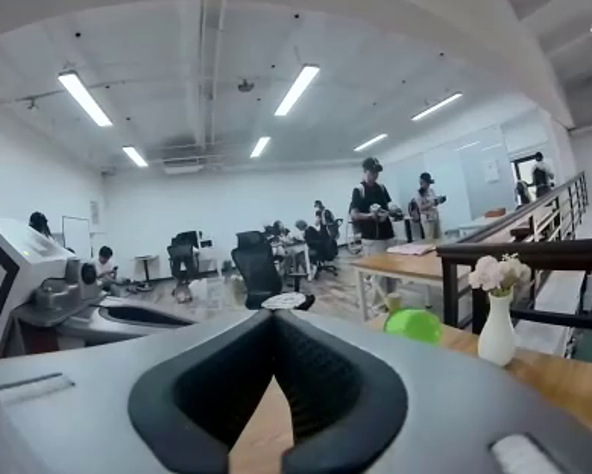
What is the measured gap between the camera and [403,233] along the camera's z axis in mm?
5687

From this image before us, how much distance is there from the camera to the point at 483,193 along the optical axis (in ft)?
13.397

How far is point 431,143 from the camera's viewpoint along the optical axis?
16.287ft

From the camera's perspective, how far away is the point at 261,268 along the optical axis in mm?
2407

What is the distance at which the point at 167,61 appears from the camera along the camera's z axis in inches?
84.79

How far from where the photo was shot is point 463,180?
14.552 ft

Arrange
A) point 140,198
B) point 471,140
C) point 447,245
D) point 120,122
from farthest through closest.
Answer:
point 140,198, point 471,140, point 120,122, point 447,245

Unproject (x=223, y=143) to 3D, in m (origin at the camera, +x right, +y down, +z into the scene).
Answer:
(-1.808, -2.314, 5.225)

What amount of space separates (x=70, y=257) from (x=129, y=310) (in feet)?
0.220

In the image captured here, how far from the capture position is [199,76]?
2500 millimetres

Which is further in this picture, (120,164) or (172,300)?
(120,164)

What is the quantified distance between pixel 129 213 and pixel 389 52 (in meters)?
6.605

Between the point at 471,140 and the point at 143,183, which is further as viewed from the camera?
the point at 143,183

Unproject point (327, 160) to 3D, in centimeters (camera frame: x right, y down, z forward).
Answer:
(87.2, -205.9, 596.9)

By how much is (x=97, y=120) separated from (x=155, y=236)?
3.414m

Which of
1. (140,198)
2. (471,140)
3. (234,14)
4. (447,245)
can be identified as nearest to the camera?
(447,245)

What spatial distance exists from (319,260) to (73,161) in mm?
5481

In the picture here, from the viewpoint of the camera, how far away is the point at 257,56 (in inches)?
104.11

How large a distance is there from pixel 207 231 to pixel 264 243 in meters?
3.287

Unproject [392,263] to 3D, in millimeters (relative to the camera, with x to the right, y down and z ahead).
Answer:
(753, 221, 1768)

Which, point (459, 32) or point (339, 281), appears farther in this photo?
point (339, 281)

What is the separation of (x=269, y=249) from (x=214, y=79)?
256.1cm

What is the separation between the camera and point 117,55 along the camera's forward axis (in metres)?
1.730
